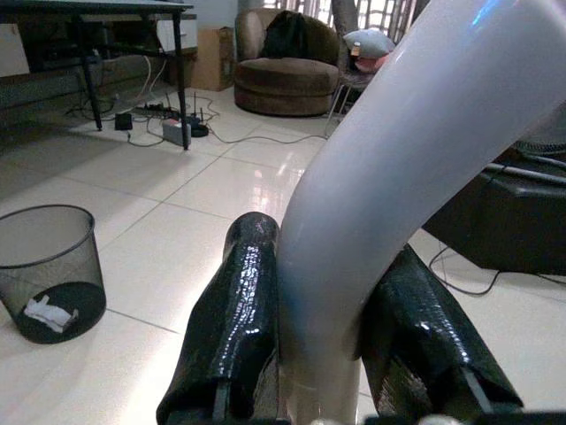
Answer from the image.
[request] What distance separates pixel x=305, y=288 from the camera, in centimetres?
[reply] 6.7 centimetres
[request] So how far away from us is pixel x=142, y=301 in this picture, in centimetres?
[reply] 92.0 centimetres
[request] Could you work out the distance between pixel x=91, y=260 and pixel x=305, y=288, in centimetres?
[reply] 85.6 centimetres
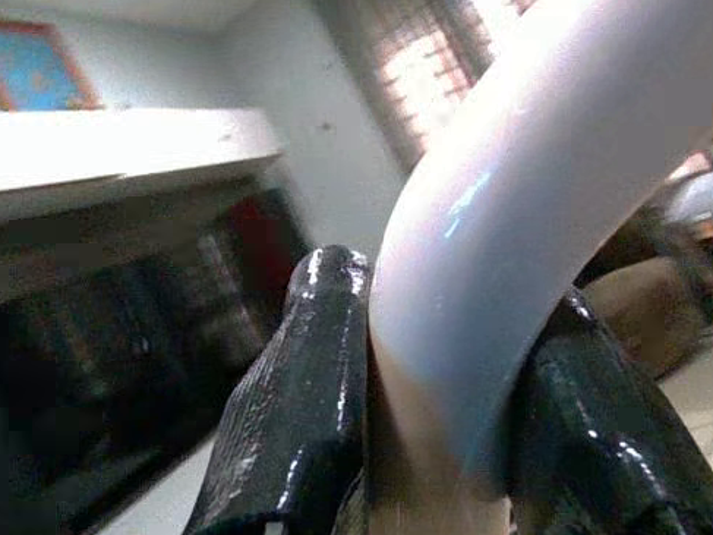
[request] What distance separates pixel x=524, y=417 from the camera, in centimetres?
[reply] 6.7 centimetres
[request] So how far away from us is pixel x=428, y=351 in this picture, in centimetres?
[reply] 6.6 centimetres
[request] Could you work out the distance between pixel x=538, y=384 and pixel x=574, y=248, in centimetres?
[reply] 1.5 centimetres
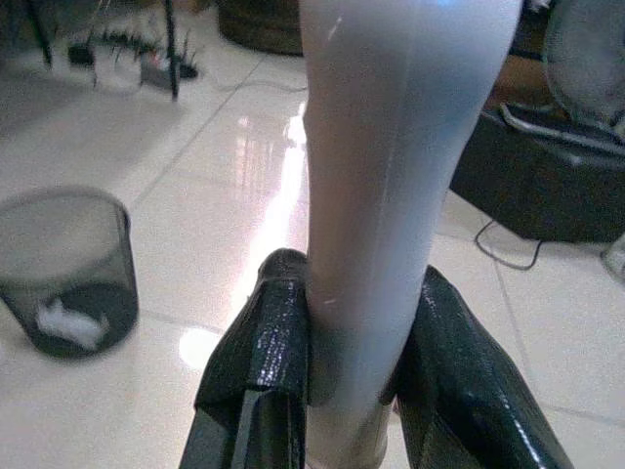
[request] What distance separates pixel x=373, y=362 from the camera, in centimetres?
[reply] 6.8 centimetres
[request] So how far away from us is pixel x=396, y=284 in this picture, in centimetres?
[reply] 6.0 centimetres
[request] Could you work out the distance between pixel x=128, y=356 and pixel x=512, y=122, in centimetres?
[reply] 116.7 centimetres
